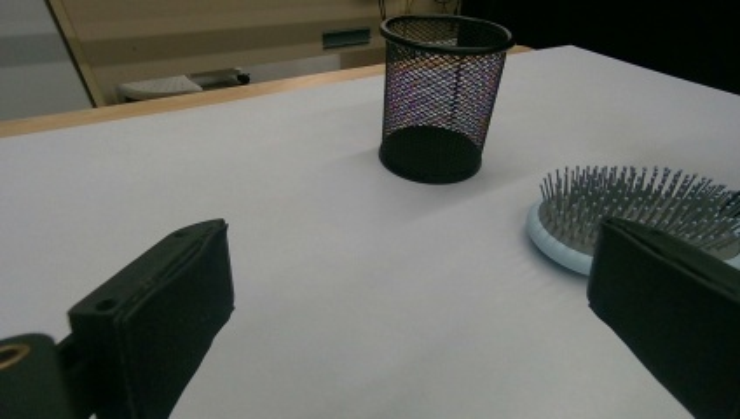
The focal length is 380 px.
1. What's the range from the camera to point [353, 149]? No need to be exact. Reply in plain English.
I'd estimate 32 cm.
2. I need to know which is nearer the camera, point [531, 379] or point [152, 147]. Reply in plain English.
Going with point [531, 379].
3. Range to point [561, 348]? No need to be exact. Reply in plain English.
Its depth is about 17 cm.
4. What's farther from the viewpoint: point [34, 44] or point [458, 152]? Reply in plain English.
That would be point [34, 44].
5. How far are point [152, 147] and point [34, 44] from each other? No need to be exact. Reply in plain English.
It comes to 112 cm.
6. Checking: how far is point [137, 34] from my camera right now? No need to be exact. Reply in plain English.
116 cm, roughly.
7. Find the distance between point [531, 379] and point [353, 149]. No need to be exact. Reply in plain English.
approx 22 cm
